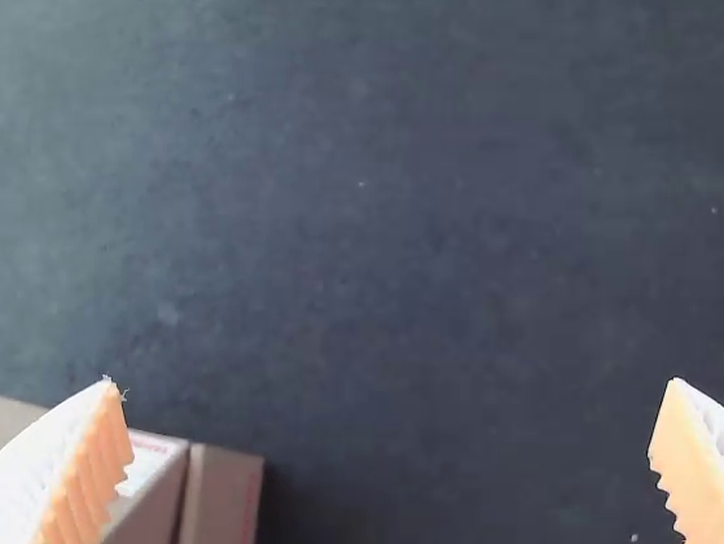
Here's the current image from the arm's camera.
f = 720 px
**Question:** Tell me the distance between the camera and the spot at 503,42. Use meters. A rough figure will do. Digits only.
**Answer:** 0.46

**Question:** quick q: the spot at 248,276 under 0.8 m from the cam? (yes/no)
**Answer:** yes

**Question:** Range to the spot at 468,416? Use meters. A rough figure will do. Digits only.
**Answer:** 0.38

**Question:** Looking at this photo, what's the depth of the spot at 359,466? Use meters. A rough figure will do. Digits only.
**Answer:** 0.38

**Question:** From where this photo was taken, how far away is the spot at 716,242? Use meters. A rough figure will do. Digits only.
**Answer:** 0.38

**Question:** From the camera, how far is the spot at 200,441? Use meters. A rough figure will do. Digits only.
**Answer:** 0.40

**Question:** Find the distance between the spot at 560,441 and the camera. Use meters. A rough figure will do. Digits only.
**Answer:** 0.36

